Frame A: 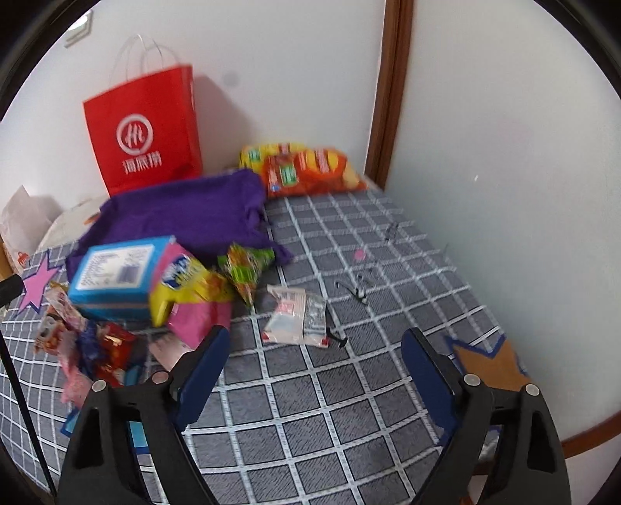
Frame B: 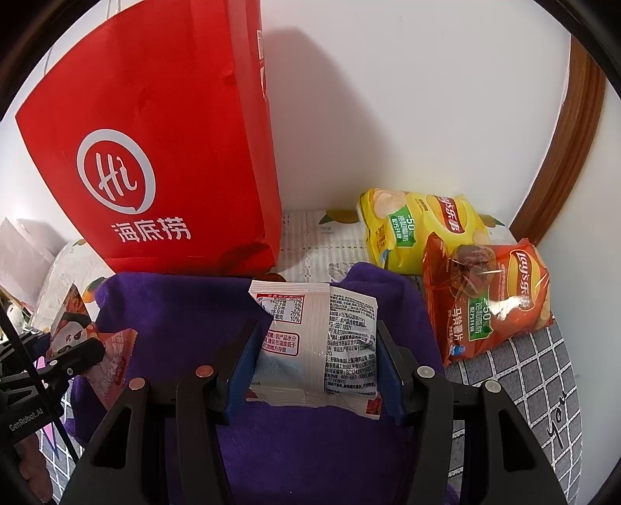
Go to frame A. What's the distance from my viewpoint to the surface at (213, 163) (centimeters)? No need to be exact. Around 52 centimeters.
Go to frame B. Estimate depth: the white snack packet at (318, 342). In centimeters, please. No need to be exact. 9 centimeters from the camera.
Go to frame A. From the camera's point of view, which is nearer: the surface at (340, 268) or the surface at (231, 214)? The surface at (340, 268), it seems.
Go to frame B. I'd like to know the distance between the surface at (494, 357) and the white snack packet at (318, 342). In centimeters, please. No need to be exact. Best guess: 22 centimeters.
